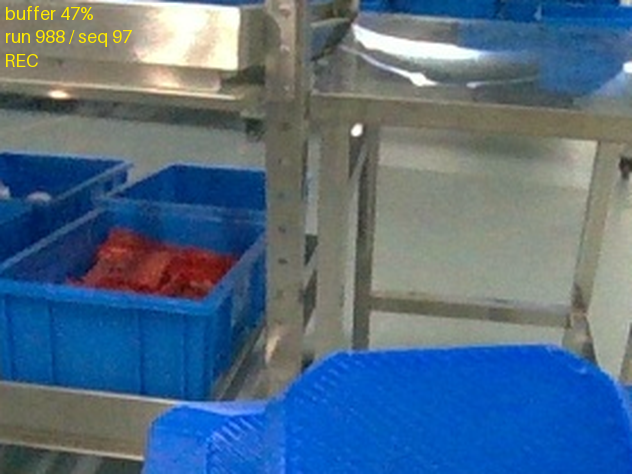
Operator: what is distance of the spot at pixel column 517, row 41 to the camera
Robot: 1.64m
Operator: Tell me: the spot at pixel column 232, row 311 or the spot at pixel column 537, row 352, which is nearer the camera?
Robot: the spot at pixel column 537, row 352
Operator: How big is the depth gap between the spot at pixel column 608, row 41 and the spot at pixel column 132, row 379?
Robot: 0.32m
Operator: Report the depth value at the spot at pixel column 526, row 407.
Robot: 0.07m
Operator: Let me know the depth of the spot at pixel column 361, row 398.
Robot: 0.07m
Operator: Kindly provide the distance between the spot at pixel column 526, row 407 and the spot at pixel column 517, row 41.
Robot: 1.64m
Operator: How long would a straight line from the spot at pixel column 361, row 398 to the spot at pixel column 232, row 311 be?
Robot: 1.35m
